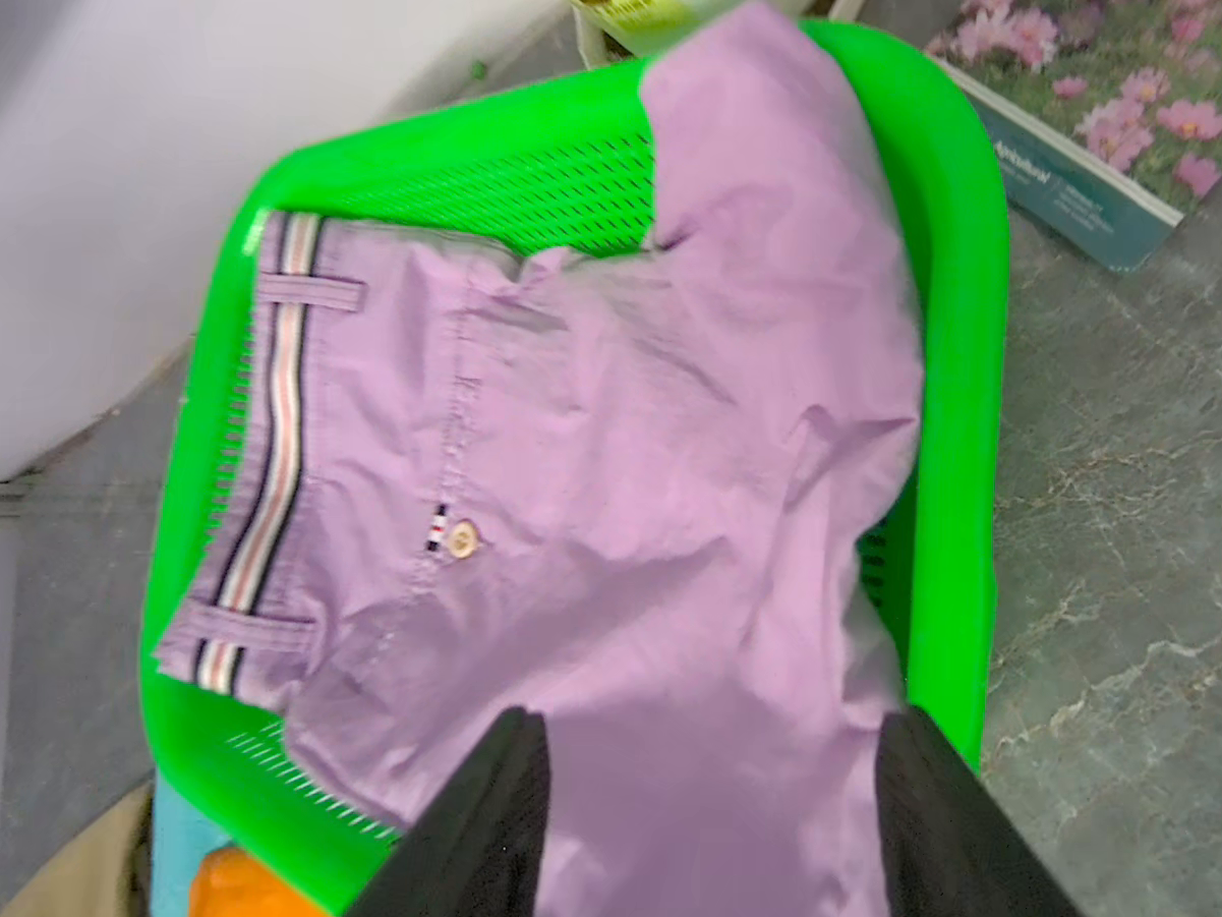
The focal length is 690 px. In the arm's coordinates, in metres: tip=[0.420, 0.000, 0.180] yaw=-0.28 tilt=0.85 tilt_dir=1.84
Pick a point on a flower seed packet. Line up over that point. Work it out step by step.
Flower seed packet: at (1205, 0)
Spot straight below the gripper: (860, 676)
Offset right in the image ~ 0.093 m
Offset up in the image ~ 0.184 m
Image right, in the arm's axes = (cos(yaw), sin(yaw)) = (cos(-0.28), sin(-0.28)) = (0.961, -0.276)
Image up, in the arm's axes = (-sin(yaw), cos(yaw)) = (0.276, 0.961)
Move = offset right * image right + offset up * image up = 0.093 * (0.961, -0.276) + 0.184 * (0.276, 0.961) = (0.140, 0.151) m
Target = tip + move = (0.420, 0.000) + (0.140, 0.151) = (0.560, 0.151) m
Length of the move = sqrt(0.140**2 + 0.151**2) = 0.206 m
Lined up before the move (within 0.02 m)? 0.206 >= 0.02, so no
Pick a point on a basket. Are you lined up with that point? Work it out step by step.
Basket: at (961, 319)
Spot straight below the gripper: (860, 676)
Offset right in the image ~ 0.027 m
Offset up in the image ~ 0.073 m
Image right, in the arm's axes = (cos(yaw), sin(yaw)) = (cos(-0.28), sin(-0.28)) = (0.961, -0.276)
Image up, in the arm's axes = (-sin(yaw), cos(yaw)) = (0.276, 0.961)
Move = offset right * image right + offset up * image up = 0.027 * (0.961, -0.276) + 0.073 * (0.276, 0.961) = (0.046, 0.063) m
Target = tip + move = (0.420, 0.000) + (0.046, 0.063) = (0.466, 0.063) m
Length of the move = sqrt(0.046**2 + 0.063**2) = 0.078 m
Lined up (within 0.02 m)? 0.078 >= 0.02, so no
